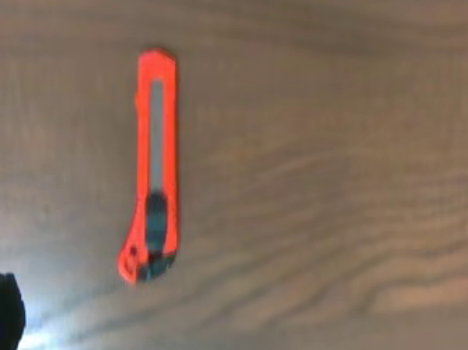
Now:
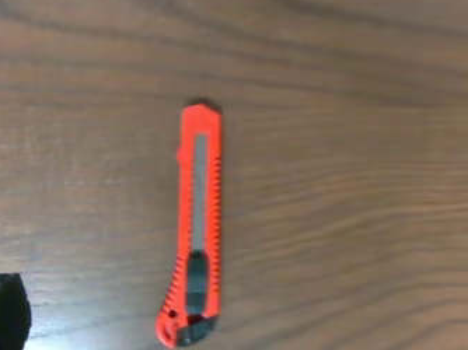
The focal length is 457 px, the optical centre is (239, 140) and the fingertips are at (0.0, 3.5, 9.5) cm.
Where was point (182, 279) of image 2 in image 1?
[142, 218]
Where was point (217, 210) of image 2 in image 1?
[174, 153]
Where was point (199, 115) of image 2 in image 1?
[155, 62]
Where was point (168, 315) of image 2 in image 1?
[130, 253]
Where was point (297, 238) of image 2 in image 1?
[251, 178]
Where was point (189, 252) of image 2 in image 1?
[149, 193]
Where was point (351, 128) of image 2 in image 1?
[300, 75]
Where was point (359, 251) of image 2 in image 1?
[309, 190]
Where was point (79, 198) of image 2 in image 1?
[38, 143]
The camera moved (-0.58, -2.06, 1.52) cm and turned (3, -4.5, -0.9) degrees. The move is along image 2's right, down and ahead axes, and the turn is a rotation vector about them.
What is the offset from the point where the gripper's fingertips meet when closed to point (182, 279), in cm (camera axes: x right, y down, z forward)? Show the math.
Same point in image 1: (142, 218)
Lens distortion: small
With the camera's turn undone = (142, 218) rotated by (-3, 4.5, 0.9) degrees = (177, 240)
Disparity in y = 240 - 279 = -39 px
Pixels from centre = 240 - 140 = 100 px
Depth = (focal length * move down - pixels from centre * move ahead) / disparity = (457 * (-2.06) - 100 * 1.52) / (-39) = (-941.42 - 152) / (-39) = -1093.42 / (-39) = 28.0 cm
Right of the camera = (x - centre x) * depth / focal length = (182 - 239) * 28.0 / 457 = -3.5 cm
Down from the camera = (y - centre y) * depth / focal length = (279 - 140) * 28.0 / 457 = 8.5 cm
Offset = (right, down, depth) - fingertips = (-3.5, 8.5, 28.0) - (0.0, 3.5, 9.5) = (-3.5, 5.0, 18.5) cm
Between the fingers? no
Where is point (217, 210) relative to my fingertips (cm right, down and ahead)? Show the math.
Same point in image 1: (174, 153)
Lens distortion: small
With the camera's turn undone = (174, 153) rotated by (-3, 4.5, 0.9) degrees = (210, 176)
Disparity in y = 176 - 210 = -34 px
Pixels from centre = 176 - 140 = 36 px
Depth = (focal length * move down - pixels from centre * move ahead) / disparity = (457 * (-2.06) - 36 * 1.52) / (-34) = (-941.42 - 54.72) / (-34) = -996.14 / (-34) = 29.3 cm
Right of the camera = (x - centre x) * depth / focal length = (217 - 239) * 29.3 / 457 = -1.4 cm
Down from the camera = (y - centre y) * depth / focal length = (210 - 140) * 29.3 / 457 = 4.5 cm
Offset = (right, down, depth) - fingertips = (-1.4, 4.5, 29.3) - (0.0, 3.5, 9.5) = (-1.4, 1.0, 19.8) cm
Between the fingers? no
